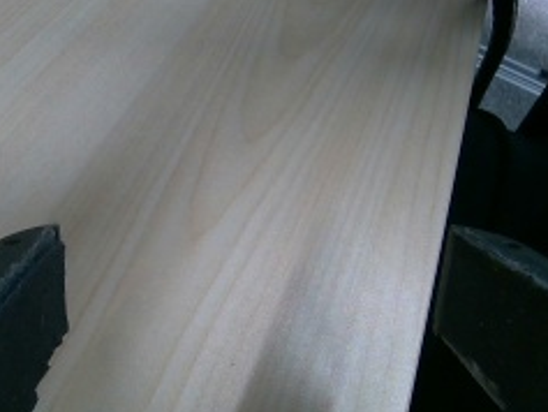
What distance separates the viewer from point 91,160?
14.3cm

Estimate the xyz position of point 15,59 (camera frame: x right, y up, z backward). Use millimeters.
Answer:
(-83, 47, -153)

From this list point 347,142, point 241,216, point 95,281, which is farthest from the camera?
point 347,142

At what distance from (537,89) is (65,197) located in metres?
1.372

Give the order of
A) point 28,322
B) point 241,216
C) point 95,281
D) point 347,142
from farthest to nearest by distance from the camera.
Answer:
point 347,142, point 241,216, point 95,281, point 28,322

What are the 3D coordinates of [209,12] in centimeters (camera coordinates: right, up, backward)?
(-2.5, 7.3, -19.1)

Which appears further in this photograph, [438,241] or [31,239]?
[438,241]

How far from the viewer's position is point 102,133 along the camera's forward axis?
0.149 m

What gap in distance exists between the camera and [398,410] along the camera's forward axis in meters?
0.134

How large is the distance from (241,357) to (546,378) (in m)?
0.072

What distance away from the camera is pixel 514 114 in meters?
1.220

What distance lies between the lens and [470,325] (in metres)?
0.092

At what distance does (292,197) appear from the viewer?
158mm

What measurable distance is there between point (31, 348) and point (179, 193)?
0.078 meters

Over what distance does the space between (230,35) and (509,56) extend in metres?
1.318

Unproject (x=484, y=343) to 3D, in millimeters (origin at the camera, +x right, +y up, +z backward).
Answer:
(35, -23, -89)

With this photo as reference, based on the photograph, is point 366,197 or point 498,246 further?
point 366,197

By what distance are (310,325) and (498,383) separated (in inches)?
2.34

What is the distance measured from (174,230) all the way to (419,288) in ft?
0.246

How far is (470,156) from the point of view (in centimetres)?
30.5

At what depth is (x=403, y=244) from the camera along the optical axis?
0.532 ft

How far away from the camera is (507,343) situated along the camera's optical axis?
0.273ft
